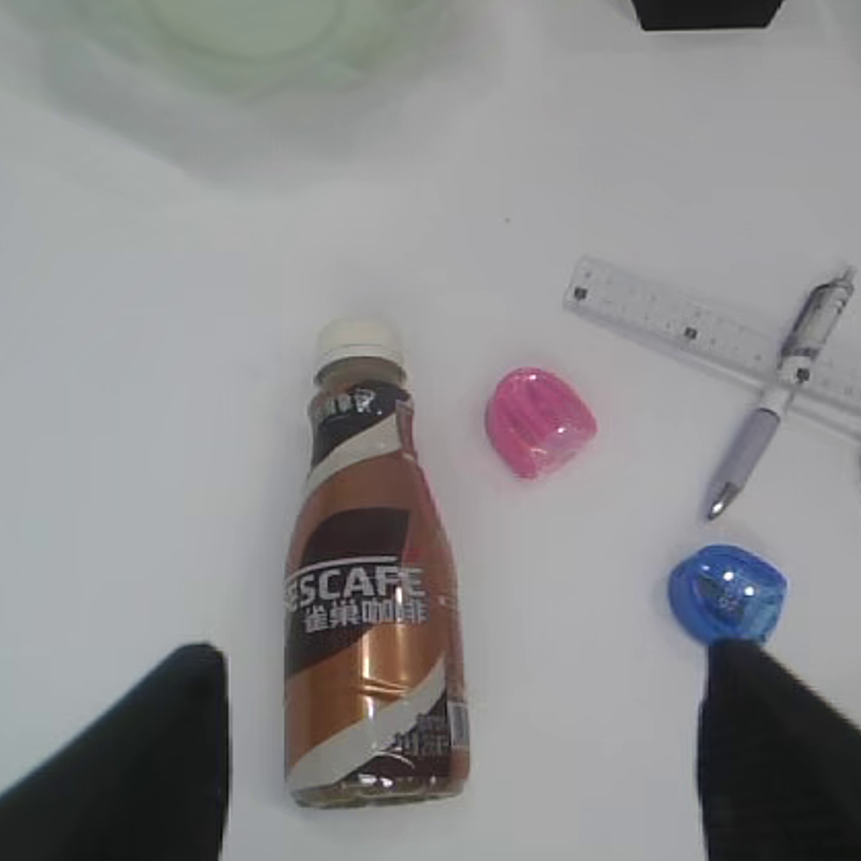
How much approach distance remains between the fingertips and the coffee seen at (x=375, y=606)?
Roughly 16.9 centimetres.
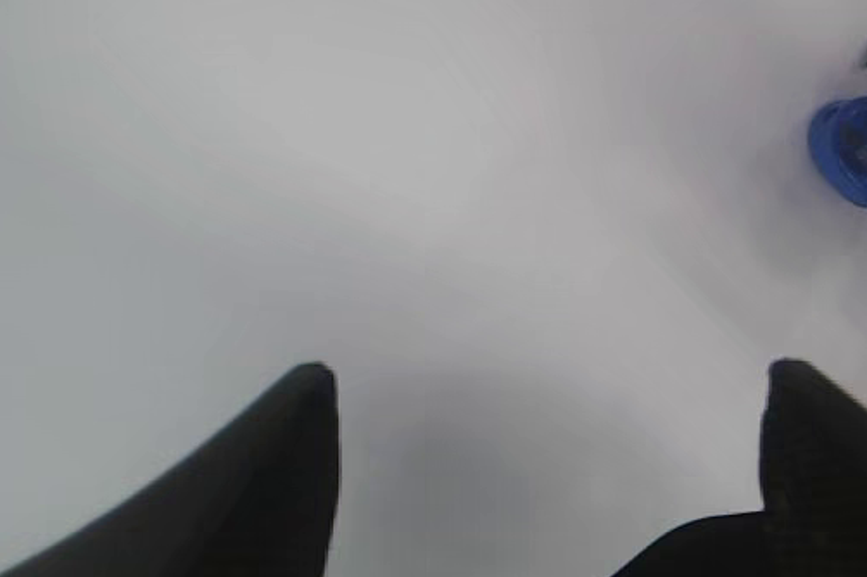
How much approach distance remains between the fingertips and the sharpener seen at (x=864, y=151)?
Roughly 20.5 centimetres.
